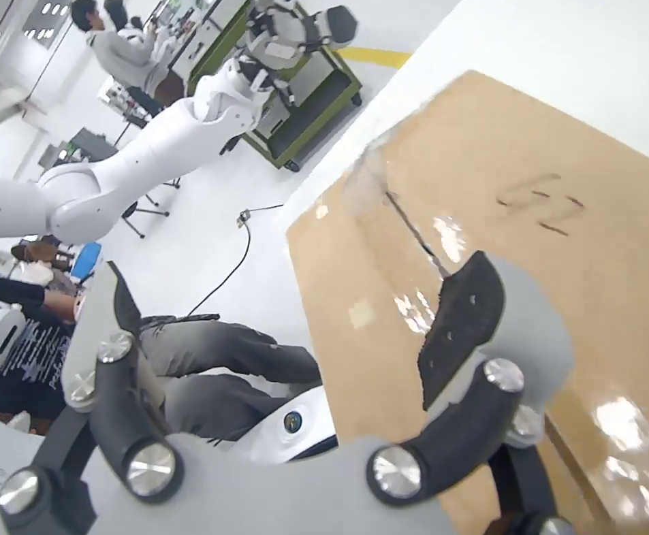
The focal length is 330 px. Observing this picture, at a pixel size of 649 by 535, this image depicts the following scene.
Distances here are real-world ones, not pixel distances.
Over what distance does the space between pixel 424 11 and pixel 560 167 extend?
2250 millimetres

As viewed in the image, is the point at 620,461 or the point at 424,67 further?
the point at 424,67

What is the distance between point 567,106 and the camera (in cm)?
38.7

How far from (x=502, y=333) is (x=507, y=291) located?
0.01 m

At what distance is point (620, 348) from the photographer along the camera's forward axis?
153 millimetres

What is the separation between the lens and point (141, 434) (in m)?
0.06

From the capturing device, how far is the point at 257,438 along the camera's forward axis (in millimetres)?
813

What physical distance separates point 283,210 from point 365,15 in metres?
2.43

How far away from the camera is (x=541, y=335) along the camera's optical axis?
7.9 centimetres

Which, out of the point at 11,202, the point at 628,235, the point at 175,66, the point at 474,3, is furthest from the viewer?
the point at 175,66

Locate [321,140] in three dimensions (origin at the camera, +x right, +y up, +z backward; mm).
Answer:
(-43, 743, -1920)

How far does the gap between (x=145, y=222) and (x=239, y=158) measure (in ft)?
5.38

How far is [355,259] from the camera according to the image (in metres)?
0.28

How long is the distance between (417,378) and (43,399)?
96.4 centimetres

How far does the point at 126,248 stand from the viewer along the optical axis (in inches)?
138.72

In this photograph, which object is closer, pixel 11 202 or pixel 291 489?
pixel 291 489

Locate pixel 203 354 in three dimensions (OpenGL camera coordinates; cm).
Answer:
(-35.5, -25.5, -90.8)

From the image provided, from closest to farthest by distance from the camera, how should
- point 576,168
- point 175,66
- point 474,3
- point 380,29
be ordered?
point 576,168 < point 474,3 < point 175,66 < point 380,29

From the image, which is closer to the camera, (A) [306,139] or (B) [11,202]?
(B) [11,202]

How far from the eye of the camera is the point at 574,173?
7.63 inches

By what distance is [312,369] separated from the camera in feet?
3.52

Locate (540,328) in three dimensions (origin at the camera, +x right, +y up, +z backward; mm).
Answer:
(49, -14, -80)

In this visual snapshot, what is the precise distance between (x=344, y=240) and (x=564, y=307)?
0.17 metres
